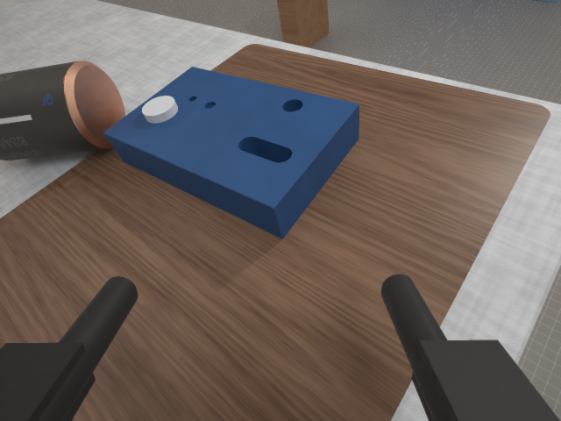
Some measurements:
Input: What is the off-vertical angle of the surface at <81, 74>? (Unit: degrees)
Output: 1°
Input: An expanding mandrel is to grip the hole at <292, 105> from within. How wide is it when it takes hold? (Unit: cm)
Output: 1.6 cm
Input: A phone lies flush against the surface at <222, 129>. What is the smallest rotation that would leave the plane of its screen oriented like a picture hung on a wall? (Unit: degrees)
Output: 90°
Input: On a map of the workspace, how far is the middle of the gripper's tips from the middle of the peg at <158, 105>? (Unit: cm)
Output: 20.4 cm
